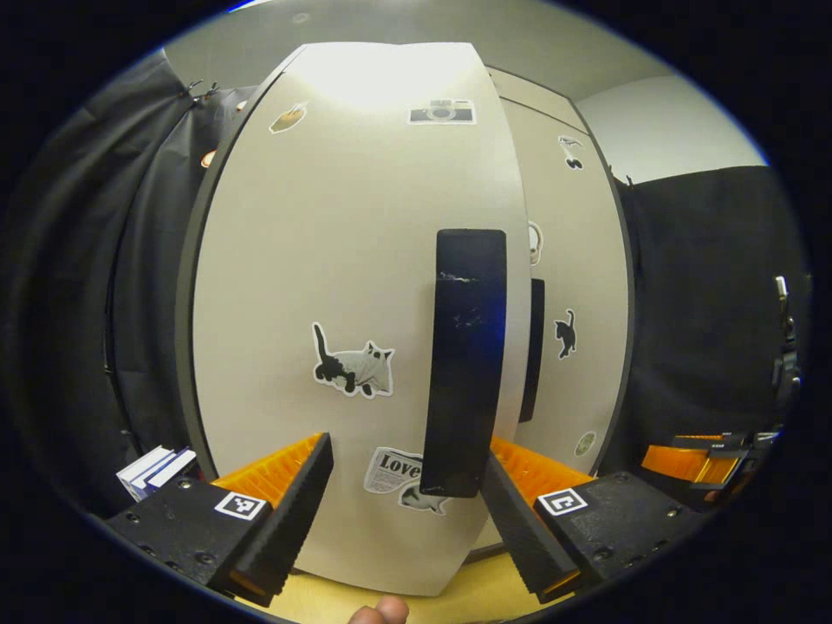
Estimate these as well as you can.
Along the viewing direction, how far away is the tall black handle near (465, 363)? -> approx. 4.4 in
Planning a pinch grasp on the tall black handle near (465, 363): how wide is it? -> approx. 1.2 in
